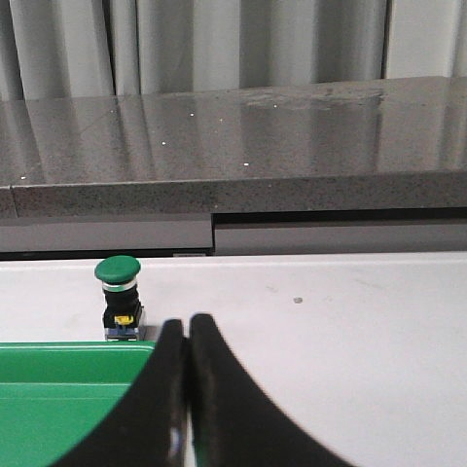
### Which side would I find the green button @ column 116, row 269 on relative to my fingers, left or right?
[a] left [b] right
[a]

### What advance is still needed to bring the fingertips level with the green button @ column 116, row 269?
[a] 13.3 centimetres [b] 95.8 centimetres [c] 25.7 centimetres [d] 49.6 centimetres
[c]

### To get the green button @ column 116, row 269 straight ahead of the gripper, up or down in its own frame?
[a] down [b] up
[a]

